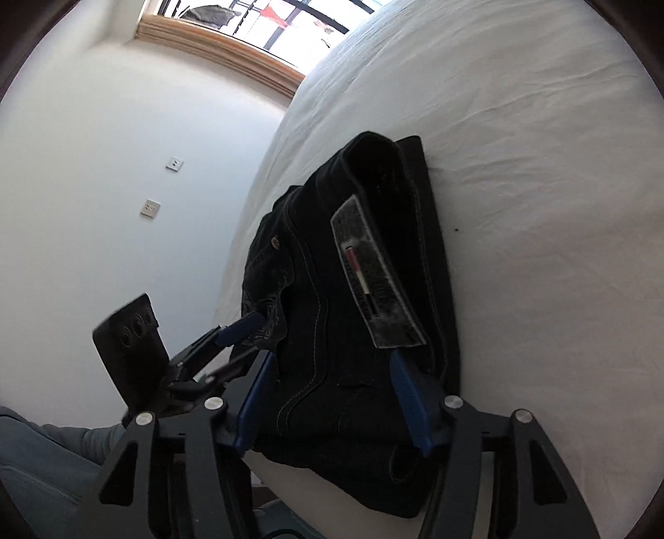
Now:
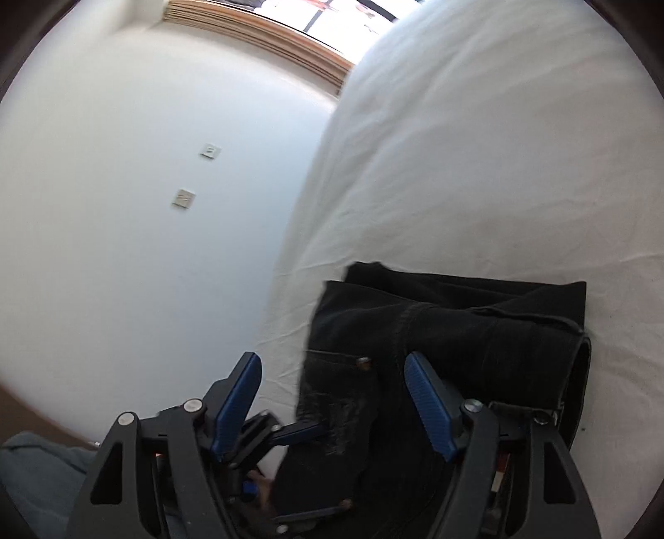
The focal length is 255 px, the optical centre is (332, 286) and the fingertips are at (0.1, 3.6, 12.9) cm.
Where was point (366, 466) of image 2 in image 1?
[284, 332]
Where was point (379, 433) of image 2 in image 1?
[291, 295]
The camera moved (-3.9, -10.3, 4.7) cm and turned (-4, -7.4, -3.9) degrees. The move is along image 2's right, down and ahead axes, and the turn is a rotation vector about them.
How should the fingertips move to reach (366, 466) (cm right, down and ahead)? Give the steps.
In image 1: (284, 332)
Lens distortion: too large to triangulate
Depth ~ 14.3 cm
Right of the camera ~ 2.4 cm
Down from the camera ~ 12.5 cm
From the fingertips = (right, down, depth) - fingertips = (2.4, 12.5, 14.3) - (0.1, 3.6, 12.9) = (2.3, 8.9, 1.4) cm
Between the fingers? no
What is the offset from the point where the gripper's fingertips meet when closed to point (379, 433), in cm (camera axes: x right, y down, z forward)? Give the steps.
In image 1: (291, 295)
Lens distortion: too large to triangulate
Depth ~ 14.6 cm
Right of the camera ~ 3.1 cm
Down from the camera ~ 9.7 cm
From the fingertips = (right, down, depth) - fingertips = (3.1, 9.7, 14.6) - (0.1, 3.6, 12.9) = (3.0, 6.1, 1.7) cm
Between the fingers? no
